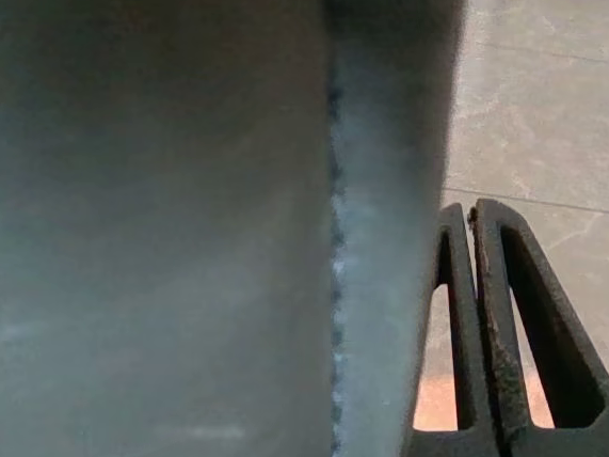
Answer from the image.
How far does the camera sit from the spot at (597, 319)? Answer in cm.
104.6
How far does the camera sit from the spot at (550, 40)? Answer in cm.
172.5
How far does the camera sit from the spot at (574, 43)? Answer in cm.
171.6
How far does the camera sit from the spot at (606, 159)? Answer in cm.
136.0
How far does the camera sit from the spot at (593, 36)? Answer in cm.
173.4
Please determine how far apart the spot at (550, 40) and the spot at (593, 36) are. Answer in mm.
124
